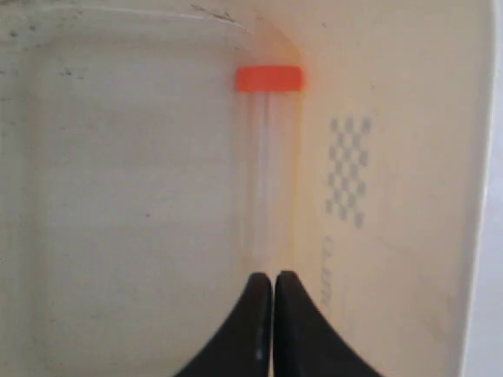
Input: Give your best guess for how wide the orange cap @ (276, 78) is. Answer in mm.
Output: Something like 13 millimetres.
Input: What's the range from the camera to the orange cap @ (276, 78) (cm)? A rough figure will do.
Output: 23 centimetres or so.
